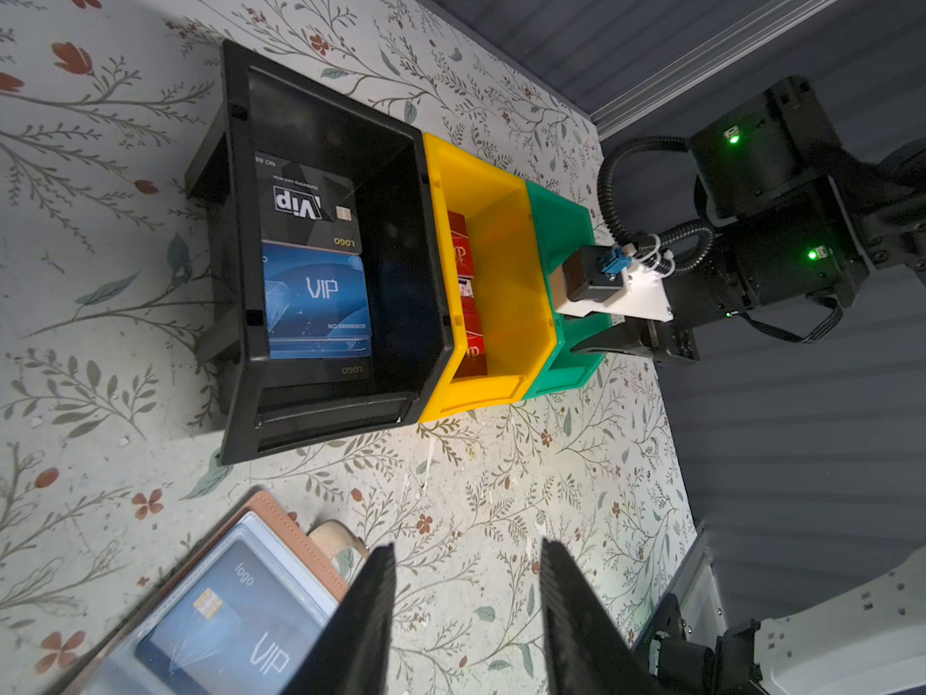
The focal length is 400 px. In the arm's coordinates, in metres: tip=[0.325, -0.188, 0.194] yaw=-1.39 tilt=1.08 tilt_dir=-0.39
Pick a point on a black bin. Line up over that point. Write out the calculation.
Black bin: at (363, 147)
Spot straight below the gripper: (229, 531)
Offset right in the image ≈ 0.022 m
Offset up in the image ≈ 0.211 m
Image right, in the arm's axes = (cos(yaw), sin(yaw)) = (cos(-1.39), sin(-1.39)) = (0.180, -0.984)
Image up, in the arm's axes = (-sin(yaw), cos(yaw)) = (0.984, 0.180)
Move = offset right · image right + offset up · image up = 0.022 · (0.180, -0.984) + 0.211 · (0.984, 0.180) = (0.212, 0.016) m
Goal = tip + move = (0.325, -0.188) + (0.212, 0.016) = (0.537, -0.172) m
Length of the move = √(0.212² + 0.016²) = 0.213 m
Already lined up (within 0.02 m)? 0.213 ≥ 0.02, so no
